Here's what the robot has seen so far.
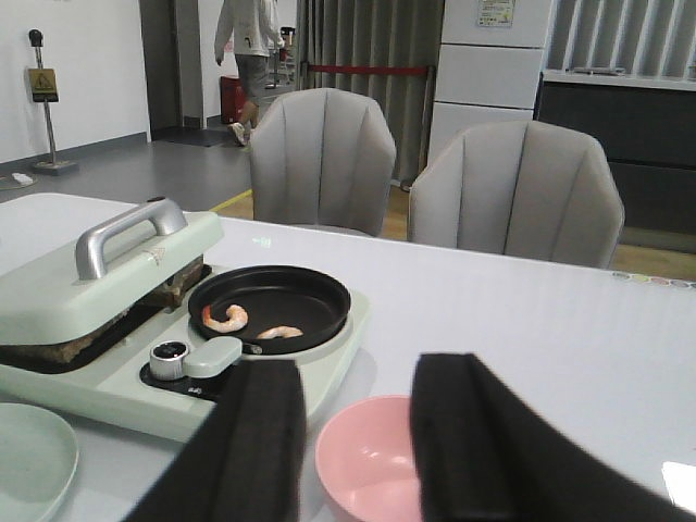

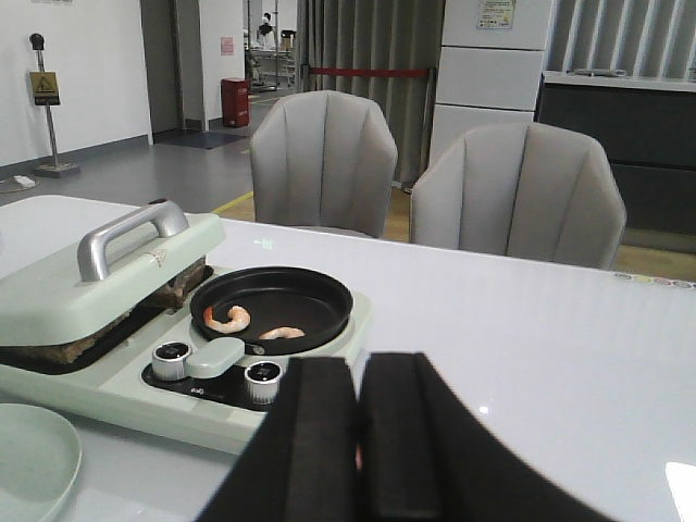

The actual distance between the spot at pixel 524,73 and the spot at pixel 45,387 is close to 302 centimeters.
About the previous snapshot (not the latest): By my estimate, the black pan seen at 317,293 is 60 centimeters from the camera.
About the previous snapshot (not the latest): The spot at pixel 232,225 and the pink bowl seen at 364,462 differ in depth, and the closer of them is the pink bowl seen at 364,462.
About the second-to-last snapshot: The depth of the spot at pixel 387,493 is 40 centimeters.
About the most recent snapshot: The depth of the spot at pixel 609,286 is 81 centimeters.
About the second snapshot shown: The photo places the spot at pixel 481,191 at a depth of 133 centimeters.
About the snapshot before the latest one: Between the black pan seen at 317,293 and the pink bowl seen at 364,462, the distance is 22 centimeters.
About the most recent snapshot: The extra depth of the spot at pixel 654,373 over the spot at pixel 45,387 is 15 centimeters.
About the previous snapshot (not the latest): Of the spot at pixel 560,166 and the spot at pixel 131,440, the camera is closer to the spot at pixel 131,440.
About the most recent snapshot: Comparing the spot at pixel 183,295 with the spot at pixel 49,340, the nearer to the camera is the spot at pixel 49,340.
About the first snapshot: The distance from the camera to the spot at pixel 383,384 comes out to 55 centimeters.
